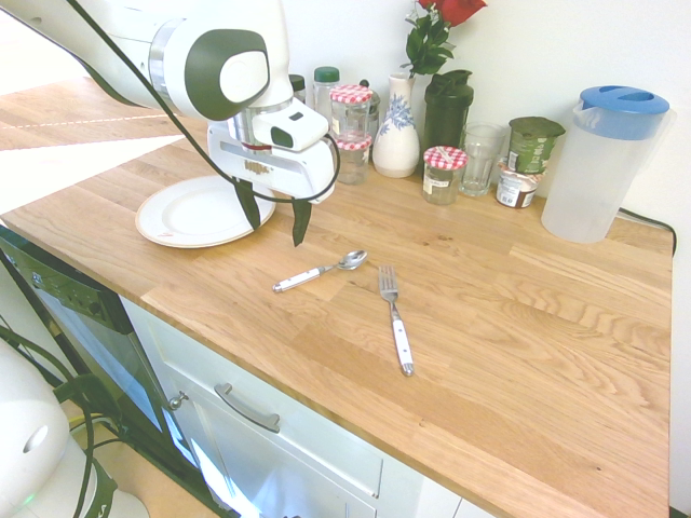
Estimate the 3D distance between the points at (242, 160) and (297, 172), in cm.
9.6
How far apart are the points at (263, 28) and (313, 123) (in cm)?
11.4
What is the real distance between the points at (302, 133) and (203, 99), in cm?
12.8
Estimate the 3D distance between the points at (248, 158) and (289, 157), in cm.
7.7
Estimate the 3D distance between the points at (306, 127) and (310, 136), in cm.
1.2
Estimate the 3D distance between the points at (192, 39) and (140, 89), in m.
0.084
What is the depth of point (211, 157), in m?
0.622
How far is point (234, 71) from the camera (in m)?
0.410
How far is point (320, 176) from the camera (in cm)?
53.3
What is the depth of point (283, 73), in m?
0.499
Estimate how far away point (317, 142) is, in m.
0.533
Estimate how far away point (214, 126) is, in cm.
58.3
